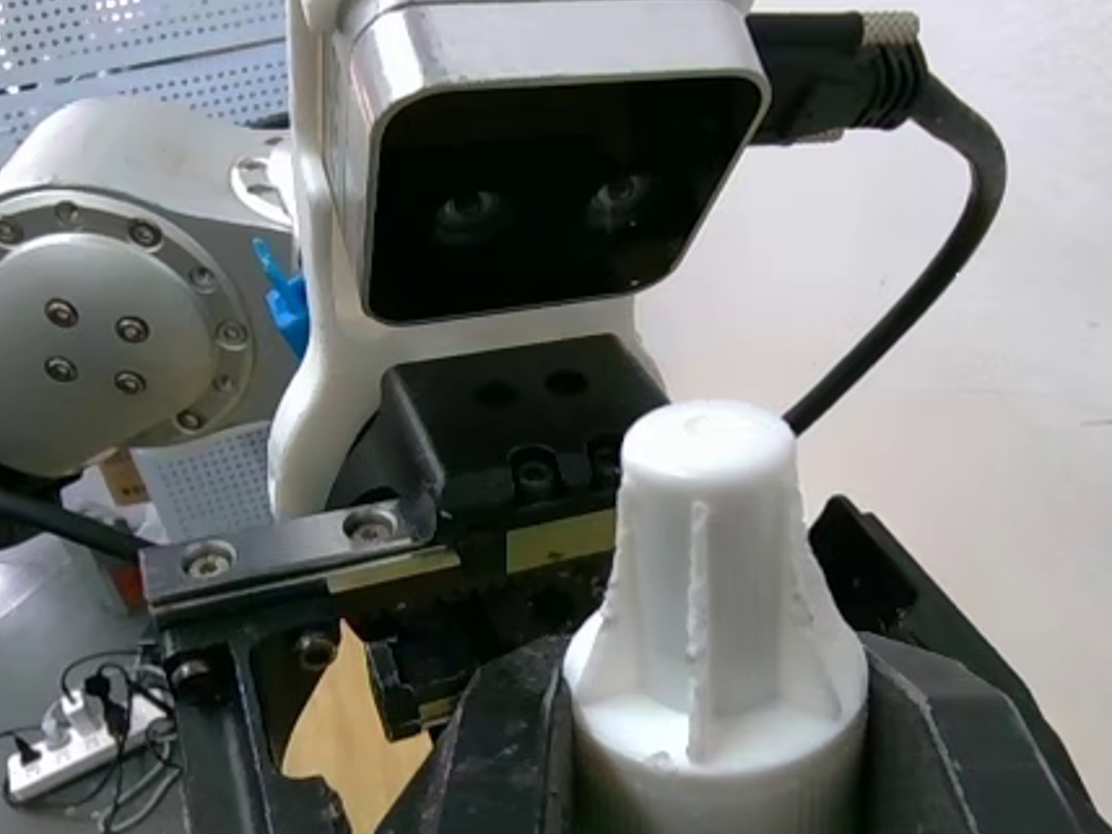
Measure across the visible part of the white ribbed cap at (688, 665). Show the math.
True size ~ 2.5 cm
Endpoints: (567, 665), (863, 665)
Size in pixels = 863 - 567 = 296 px
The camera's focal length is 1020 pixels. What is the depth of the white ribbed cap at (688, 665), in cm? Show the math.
Depth = focal length * true size / size in pixels = 1020 * 2.5 / 296 = 8.6 cm
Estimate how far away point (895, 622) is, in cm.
13.1
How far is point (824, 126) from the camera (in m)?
0.137
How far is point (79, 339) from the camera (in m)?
0.193
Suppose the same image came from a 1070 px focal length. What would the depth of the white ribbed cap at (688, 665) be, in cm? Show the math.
Depth = focal length * true size / size in pixels = 1070 * 2.5 / 296 = 9.0 cm
